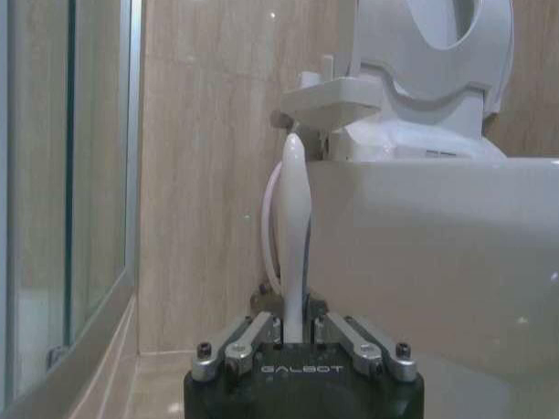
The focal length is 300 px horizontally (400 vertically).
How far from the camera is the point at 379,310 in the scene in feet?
1.454

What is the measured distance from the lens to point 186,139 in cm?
83.0

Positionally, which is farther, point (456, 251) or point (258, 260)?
point (258, 260)

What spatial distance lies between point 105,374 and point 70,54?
434 mm

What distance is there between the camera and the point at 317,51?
923 millimetres

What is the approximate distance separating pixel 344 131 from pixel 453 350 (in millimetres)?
322

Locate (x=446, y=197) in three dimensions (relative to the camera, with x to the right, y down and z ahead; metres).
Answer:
(0.204, -0.011, 0.362)

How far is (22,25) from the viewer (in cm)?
33.2

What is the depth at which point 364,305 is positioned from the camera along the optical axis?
1.517ft

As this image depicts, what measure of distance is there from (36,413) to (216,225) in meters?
0.554

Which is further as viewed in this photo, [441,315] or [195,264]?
[195,264]

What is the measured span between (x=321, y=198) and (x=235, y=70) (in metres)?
0.467

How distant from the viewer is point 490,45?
2.110ft

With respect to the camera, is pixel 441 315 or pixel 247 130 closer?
pixel 441 315

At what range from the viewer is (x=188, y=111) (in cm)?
83.2

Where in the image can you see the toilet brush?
(290,241)

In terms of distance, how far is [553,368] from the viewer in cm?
31.8

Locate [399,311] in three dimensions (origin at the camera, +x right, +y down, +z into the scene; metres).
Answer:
(0.170, 0.109, 0.418)
